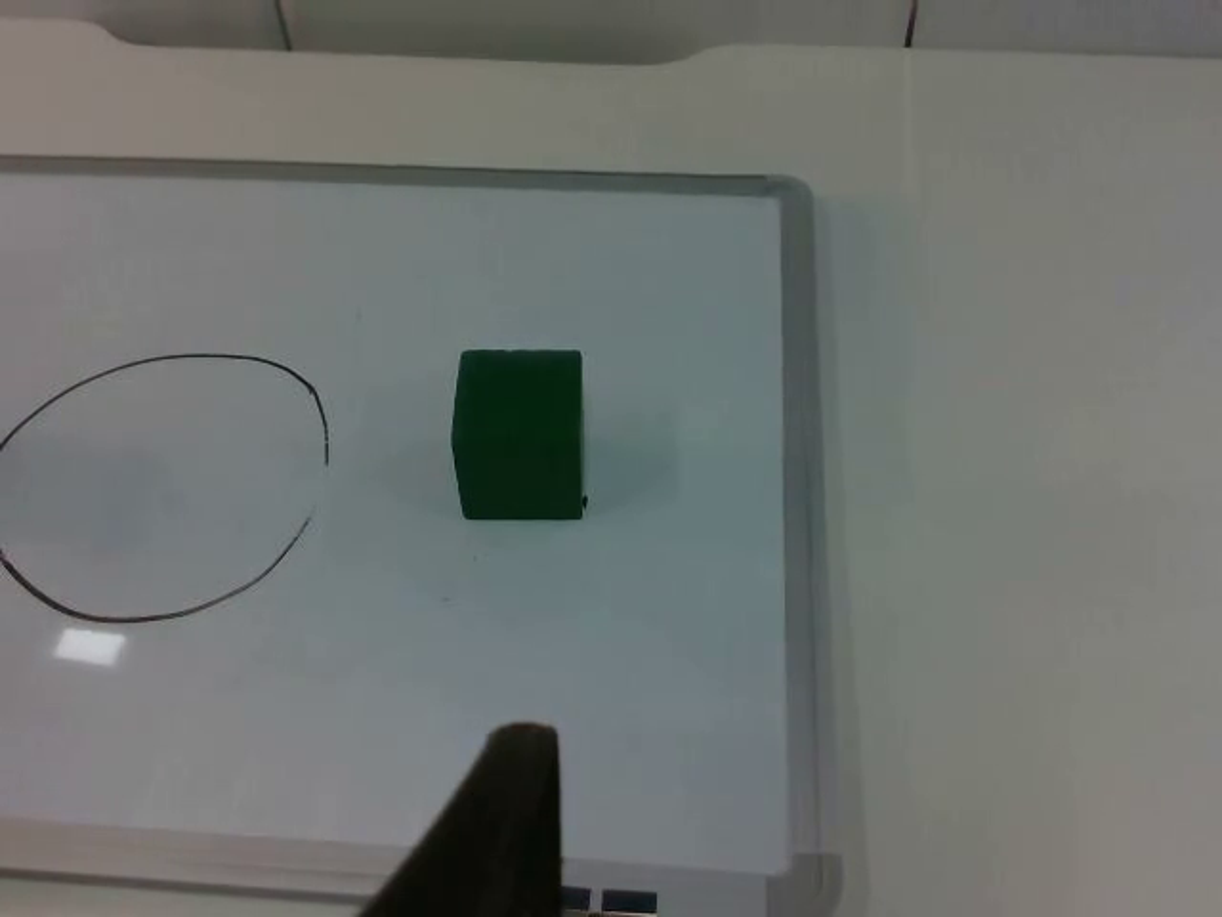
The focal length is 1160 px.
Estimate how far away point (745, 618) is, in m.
0.44
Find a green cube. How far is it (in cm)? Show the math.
Location: (516, 434)
Endpoints: (517, 352), (517, 518)
Apparent size = 518 - 352 = 166 px
Physical size ~ 6.6 cm
Distance from the camera = focal length * physical size / apparent size = 1160 * 6.6 / 166 = 46.1 cm
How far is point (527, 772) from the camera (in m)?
0.10
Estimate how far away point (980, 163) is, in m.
0.61
